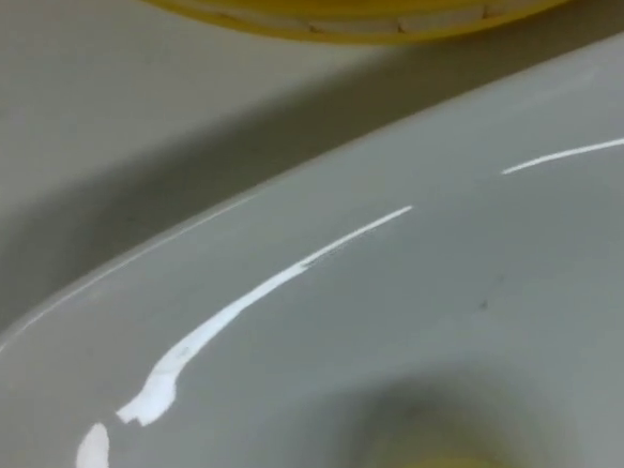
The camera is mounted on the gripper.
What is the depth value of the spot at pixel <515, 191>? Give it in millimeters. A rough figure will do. 215 mm.
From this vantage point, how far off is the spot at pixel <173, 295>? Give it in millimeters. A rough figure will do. 225 mm.
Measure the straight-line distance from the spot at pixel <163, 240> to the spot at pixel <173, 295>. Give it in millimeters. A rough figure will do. 15 mm.
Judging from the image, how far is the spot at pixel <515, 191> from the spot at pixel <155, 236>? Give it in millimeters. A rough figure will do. 80 mm.
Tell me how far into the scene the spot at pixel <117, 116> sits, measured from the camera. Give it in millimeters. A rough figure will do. 232 mm.
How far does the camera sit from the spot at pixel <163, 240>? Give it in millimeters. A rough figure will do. 216 mm.
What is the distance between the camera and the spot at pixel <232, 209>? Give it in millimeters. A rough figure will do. 212 mm.
